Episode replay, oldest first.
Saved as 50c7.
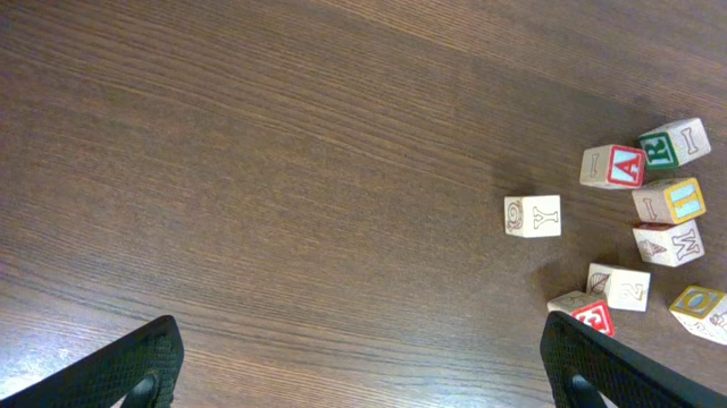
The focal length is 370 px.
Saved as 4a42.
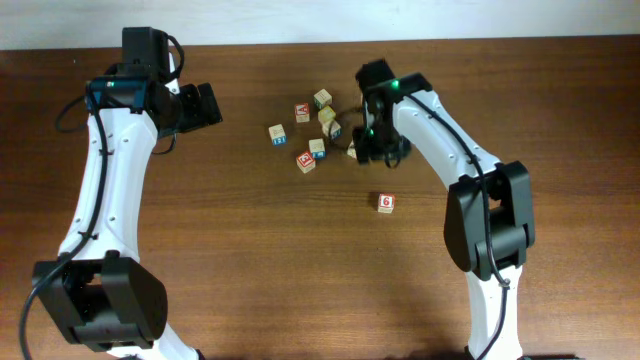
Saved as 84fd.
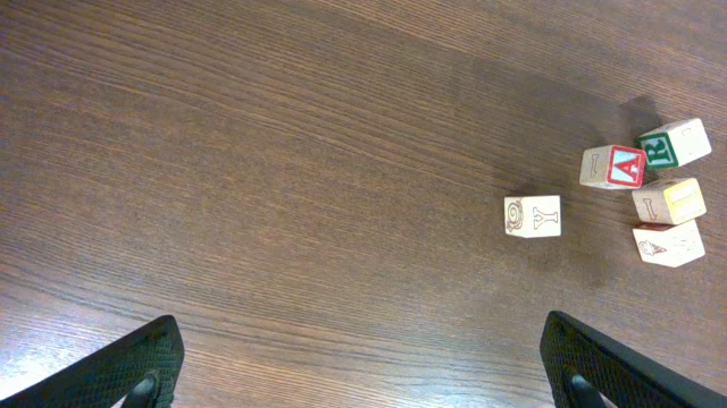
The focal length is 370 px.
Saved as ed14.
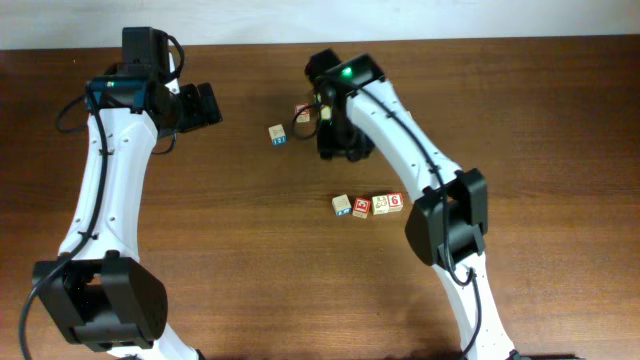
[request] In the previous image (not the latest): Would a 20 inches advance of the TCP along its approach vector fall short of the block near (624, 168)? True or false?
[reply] False.
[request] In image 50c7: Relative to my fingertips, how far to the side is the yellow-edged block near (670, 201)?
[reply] 9.4 inches to the right.
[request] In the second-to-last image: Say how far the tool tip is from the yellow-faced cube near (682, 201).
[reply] Approximately 12.5 inches.
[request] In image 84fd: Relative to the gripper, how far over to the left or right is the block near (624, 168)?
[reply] 7.9 inches to the right.
